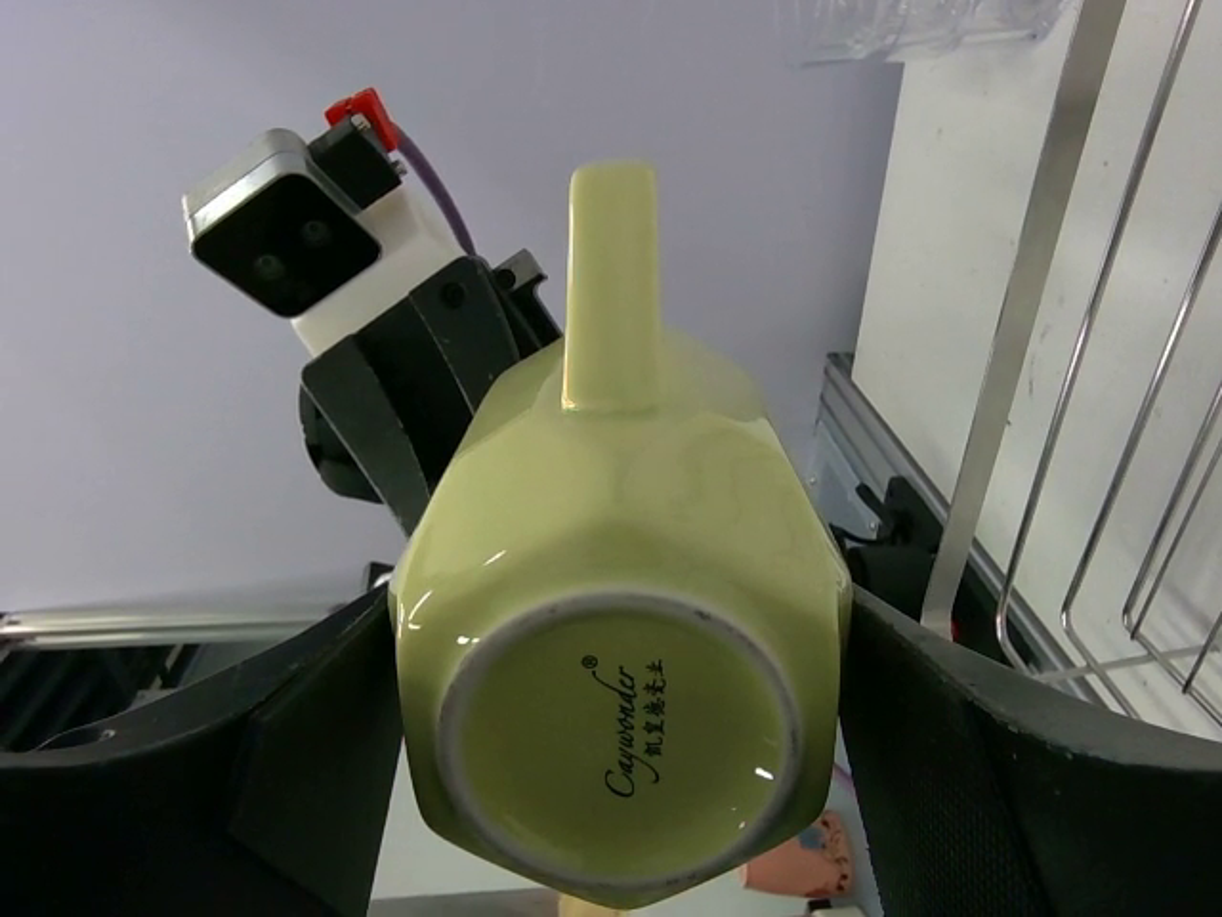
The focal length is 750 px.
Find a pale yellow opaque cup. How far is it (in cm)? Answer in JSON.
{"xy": [621, 587], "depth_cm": 8.6}
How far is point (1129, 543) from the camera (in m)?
0.36
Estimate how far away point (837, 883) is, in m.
0.73
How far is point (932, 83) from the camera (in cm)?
53.5
